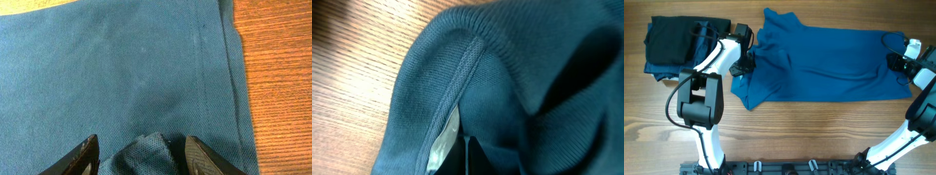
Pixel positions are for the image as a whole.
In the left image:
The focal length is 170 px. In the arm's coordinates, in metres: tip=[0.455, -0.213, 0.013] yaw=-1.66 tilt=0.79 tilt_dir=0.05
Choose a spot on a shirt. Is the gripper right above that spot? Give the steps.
Shirt: pixel (137, 67)
Going straight down, the gripper lands at: (146, 143)
Offset right in the image ≈ -0.011 m
Offset up in the image ≈ 0.058 m
Image right, in the arm's axes = (cos(yaw), sin(yaw)) = (cos(-1.66), sin(-1.66)) = (-0.089, -0.996)
Image up, in the arm's axes = (-sin(yaw), cos(yaw)) = (0.996, -0.089)
Move = offset right * image right + offset up * image up = -0.011 * (-0.089, -0.996) + 0.058 * (0.996, -0.089) = (0.059, 0.006) m
Goal = tip + move = (0.455, -0.213) + (0.059, 0.006) = (0.514, -0.207) m
Distance to move = sqrt(0.059^2 + 0.006^2) = 0.059 m
Lined up (within 0.02 m)? 0.059 >= 0.02, so no
